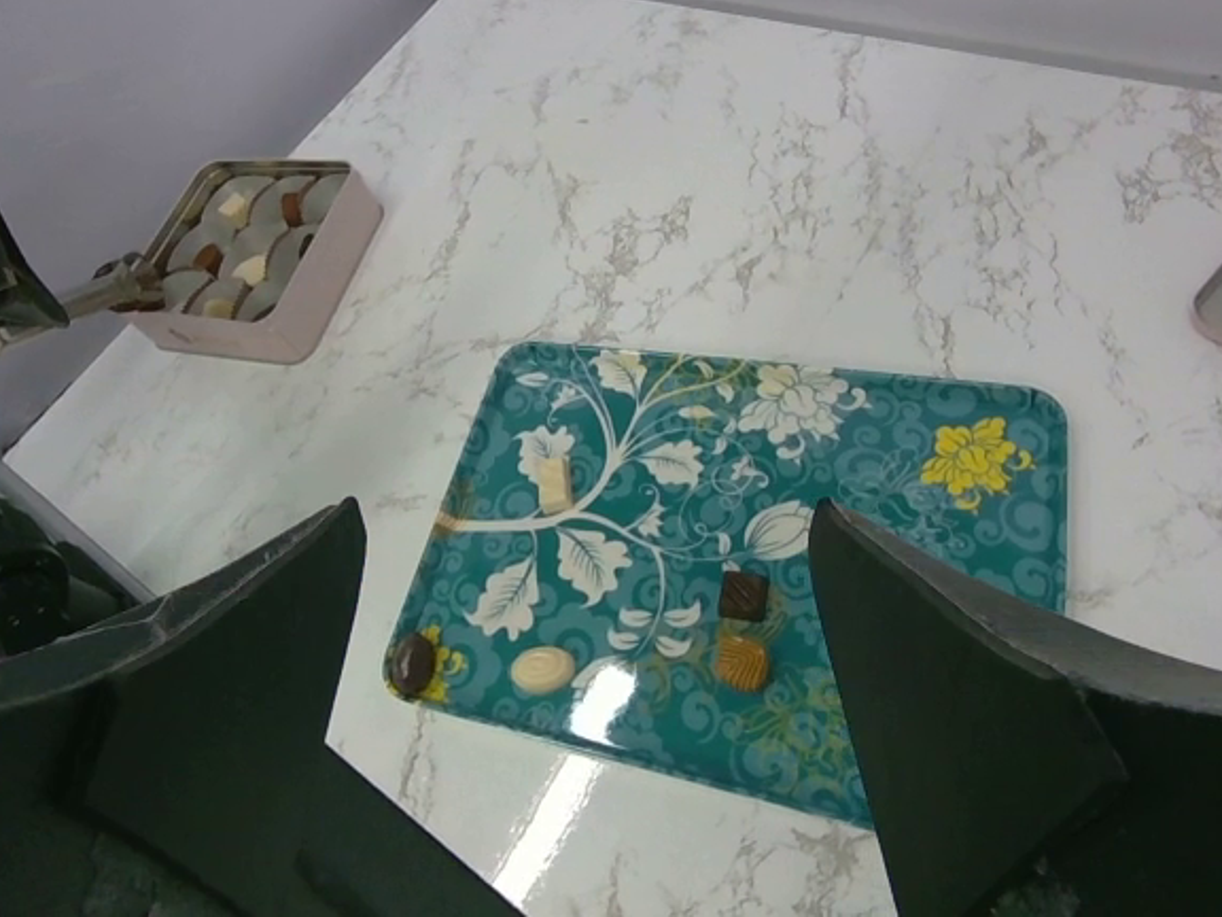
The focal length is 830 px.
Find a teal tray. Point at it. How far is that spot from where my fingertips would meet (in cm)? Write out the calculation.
Where the fingertips would meet: at (581, 525), depth ≈ 14.9 cm
Teal tray: at (703, 459), depth ≈ 54.3 cm
Forward = object depth − fingertip depth = 54.3 − 14.9 = 39.4 cm
Right of the fingertips ≈ 7.4 cm
Down from the fingertips ≈ 1.2 cm
Straight-line distance = √(forward² + right² + down²) = √(39.4² + 7.4² + 1.2²) = 40.1 cm
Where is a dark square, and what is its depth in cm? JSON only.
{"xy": [745, 589], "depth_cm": 47.8}
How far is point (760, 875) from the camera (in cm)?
41.9
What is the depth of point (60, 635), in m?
0.521
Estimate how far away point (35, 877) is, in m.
0.065
